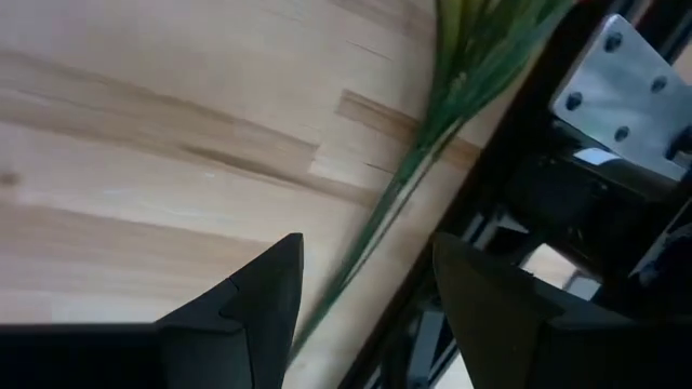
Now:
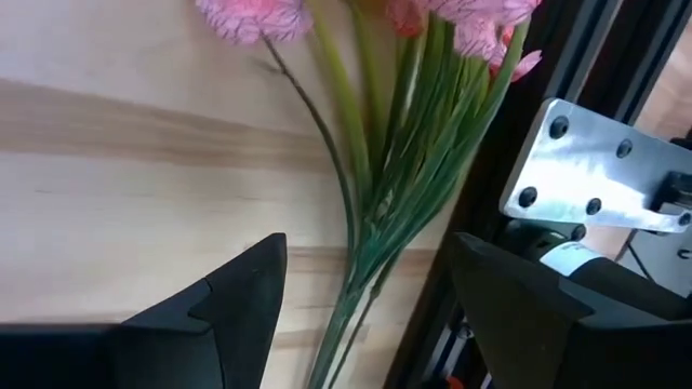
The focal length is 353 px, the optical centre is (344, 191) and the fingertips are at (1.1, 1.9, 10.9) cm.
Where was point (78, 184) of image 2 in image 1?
out of view
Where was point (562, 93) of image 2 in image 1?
[624, 11]
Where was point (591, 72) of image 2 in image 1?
[653, 3]
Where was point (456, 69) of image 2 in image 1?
out of view
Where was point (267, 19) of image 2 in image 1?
out of view
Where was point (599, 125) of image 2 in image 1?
[645, 55]
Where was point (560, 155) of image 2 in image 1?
[607, 71]
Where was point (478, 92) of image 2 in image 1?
out of view
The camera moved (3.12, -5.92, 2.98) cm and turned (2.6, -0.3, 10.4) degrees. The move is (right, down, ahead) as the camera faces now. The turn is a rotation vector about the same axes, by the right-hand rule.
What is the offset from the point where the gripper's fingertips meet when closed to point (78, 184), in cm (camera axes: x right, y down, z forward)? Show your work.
In image 1: out of view, so can't triangulate
Depth by eye: about 10.6 cm
Right of the camera = (x - centre x) * depth / focal length = (78 - 344) * 10.6 / 353 = -8.0 cm
Down from the camera = (y - centre y) * depth / focal length = (184 - 191) * 10.6 / 353 = -0.2 cm
From the fingertips = (right, down, depth) - fingertips = (-8.0, -0.2, 10.6) - (1.1, 1.9, 10.9) = (-9.1, -2.1, -0.3) cm
If I closed now, would that point be between the fingertips? no
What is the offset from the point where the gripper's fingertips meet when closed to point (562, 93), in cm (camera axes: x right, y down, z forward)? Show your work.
In image 1: (624, 11)
Lens distortion: small
With the camera's turn undone = (624, 11) rotated by (-2.6, 0.3, -10.4) degrees = (585, -16)
Parallax in y = -16 - 93 = -109 px
Pixels from centre = -16 - 191 = -207 px
Depth = (focal length * move down - pixels from centre * move ahead) / parallax = (353 * (-5.92) - (-207) * 2.98) / (-109) = (-2089.76 - (-616.86)) / (-109) = -1472.9 / (-109) = 13.5 cm
Right of the camera: about 8.5 cm
Down from the camera: about -3.8 cm
From the fingertips = (right, down, depth) - fingertips = (8.5, -3.8, 13.5) - (1.1, 1.9, 10.9) = (7.4, -5.7, 2.6) cm
If I closed now, would that point be between the fingertips? no
